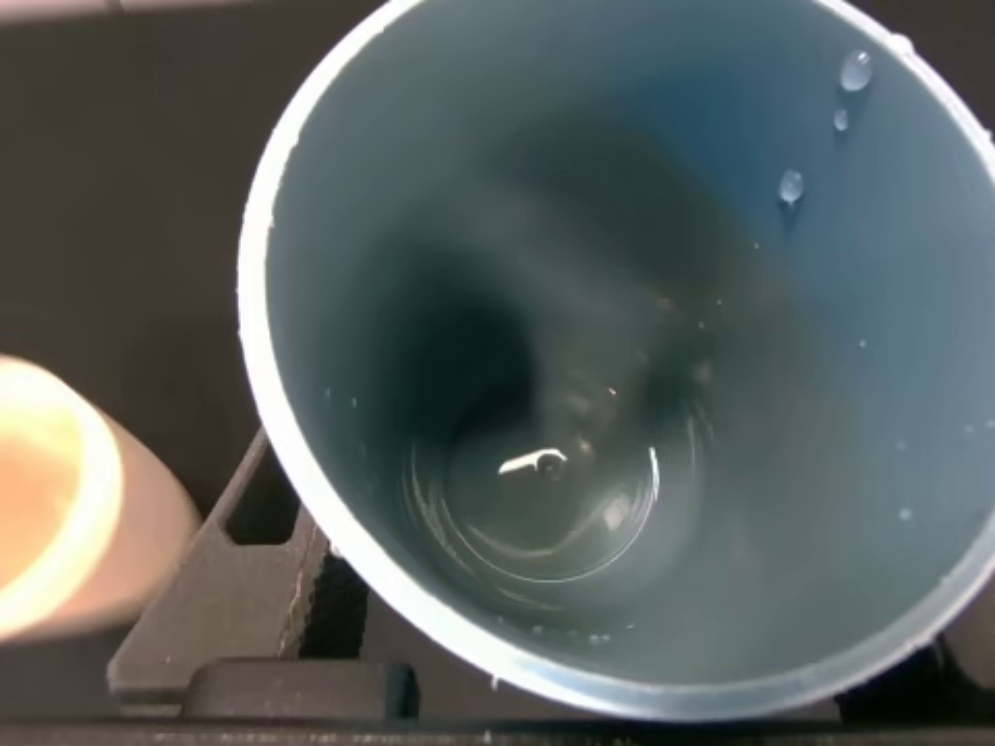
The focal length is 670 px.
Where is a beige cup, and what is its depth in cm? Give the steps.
Pixel: (27, 521)
Opposite edges: (26, 363), (26, 637)
Span in pixels = 637 - 363 = 274 px
Real span: about 8.2 cm
Depth = focal length * real span / span in pixels = 670 * 8.2 / 274 = 20.1 cm
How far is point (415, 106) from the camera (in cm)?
7.9
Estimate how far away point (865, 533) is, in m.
0.076
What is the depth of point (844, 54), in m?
0.074
